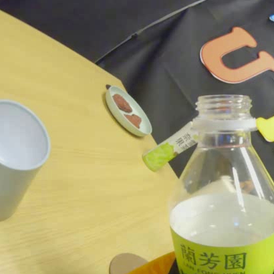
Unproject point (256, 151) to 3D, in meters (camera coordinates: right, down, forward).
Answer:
(0.421, 0.053, 0.676)

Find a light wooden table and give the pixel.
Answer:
(76, 190)

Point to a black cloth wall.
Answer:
(169, 3)

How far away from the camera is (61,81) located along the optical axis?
0.560m

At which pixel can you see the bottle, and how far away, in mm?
(226,224), 79 mm

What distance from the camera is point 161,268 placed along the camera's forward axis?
0.107m

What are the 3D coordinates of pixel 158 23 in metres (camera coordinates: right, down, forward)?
(0.033, -0.674, 0.972)

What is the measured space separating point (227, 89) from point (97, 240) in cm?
74.3

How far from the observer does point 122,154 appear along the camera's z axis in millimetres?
587

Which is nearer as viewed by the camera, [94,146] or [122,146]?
[94,146]

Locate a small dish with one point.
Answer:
(127, 111)

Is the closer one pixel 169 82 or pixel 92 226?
pixel 92 226

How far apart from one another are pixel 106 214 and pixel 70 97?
14.37 inches

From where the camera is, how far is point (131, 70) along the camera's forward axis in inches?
38.37

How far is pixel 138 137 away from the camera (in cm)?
75.8

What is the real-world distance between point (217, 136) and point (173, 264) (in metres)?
0.094

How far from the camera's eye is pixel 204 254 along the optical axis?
0.263ft

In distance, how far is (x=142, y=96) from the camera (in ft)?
2.998

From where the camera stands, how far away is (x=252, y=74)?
2.431 feet

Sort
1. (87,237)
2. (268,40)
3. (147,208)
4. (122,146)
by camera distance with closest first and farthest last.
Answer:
1. (87,237)
2. (147,208)
3. (122,146)
4. (268,40)

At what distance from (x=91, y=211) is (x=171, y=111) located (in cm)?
61.1
